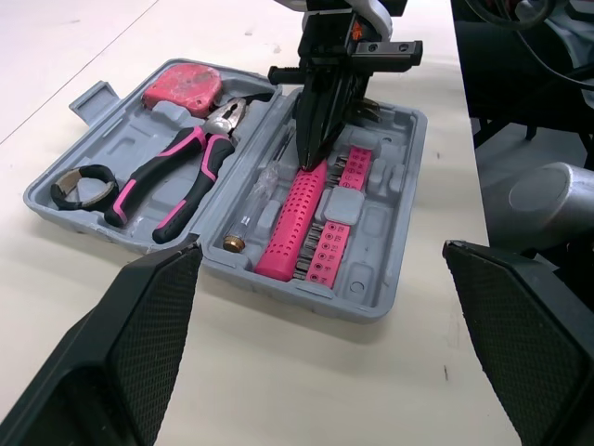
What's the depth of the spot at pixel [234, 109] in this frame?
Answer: Roughly 31.3 centimetres from the viewpoint.
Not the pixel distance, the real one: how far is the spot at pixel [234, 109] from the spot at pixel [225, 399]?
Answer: Straight line: 22.7 centimetres.
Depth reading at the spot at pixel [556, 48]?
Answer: Its depth is about 77.6 centimetres.
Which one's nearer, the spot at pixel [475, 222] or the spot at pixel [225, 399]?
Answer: The spot at pixel [225, 399] is in front.
